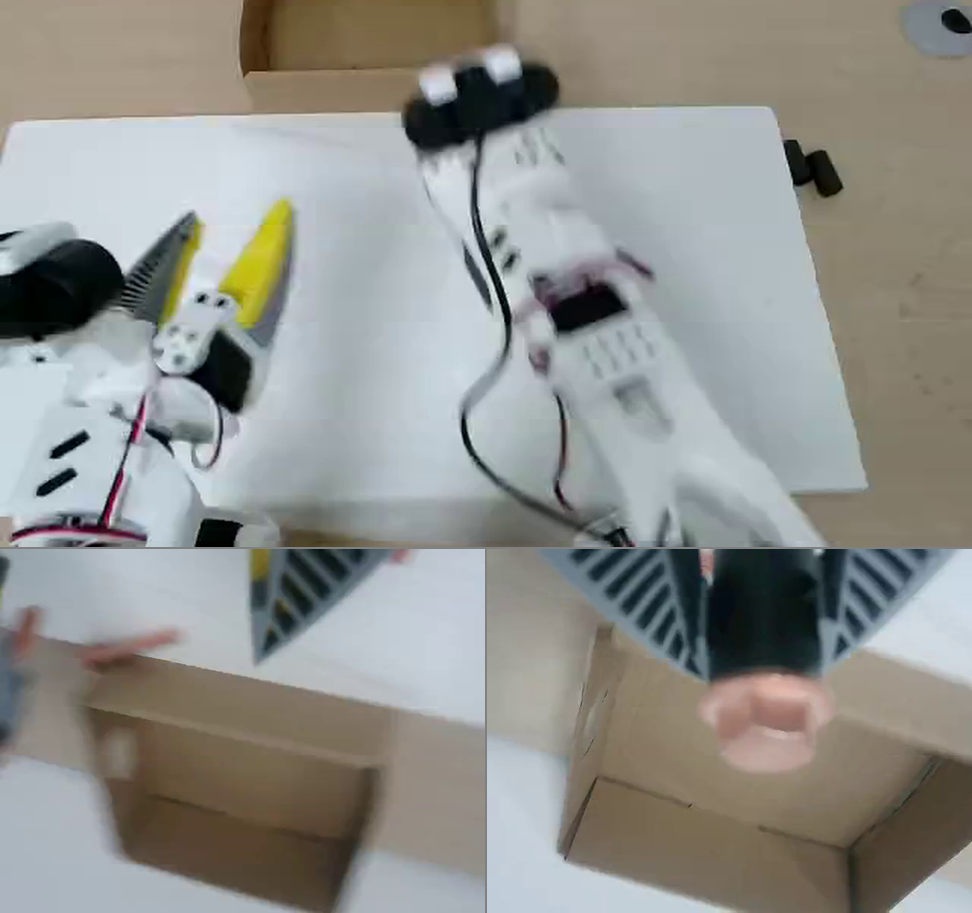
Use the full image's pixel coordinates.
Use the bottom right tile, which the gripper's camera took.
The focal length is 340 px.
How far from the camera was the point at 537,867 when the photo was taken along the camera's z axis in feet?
0.87

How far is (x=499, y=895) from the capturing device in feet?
0.82

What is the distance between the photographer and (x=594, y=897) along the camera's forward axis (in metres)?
0.25

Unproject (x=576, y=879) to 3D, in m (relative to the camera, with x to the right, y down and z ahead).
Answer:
(-0.121, 0.111, 0.258)

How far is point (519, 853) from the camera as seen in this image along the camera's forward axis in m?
0.28

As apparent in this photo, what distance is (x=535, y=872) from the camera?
0.863ft

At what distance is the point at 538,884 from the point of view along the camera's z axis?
0.26 meters

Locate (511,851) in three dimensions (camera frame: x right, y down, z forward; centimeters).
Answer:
(-18.3, 9.8, 27.6)

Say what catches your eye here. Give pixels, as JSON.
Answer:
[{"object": "black sleeve", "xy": [763, 617]}, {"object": "bolt", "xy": [768, 727]}]

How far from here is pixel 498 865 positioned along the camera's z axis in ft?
0.88

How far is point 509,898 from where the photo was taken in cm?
24.9
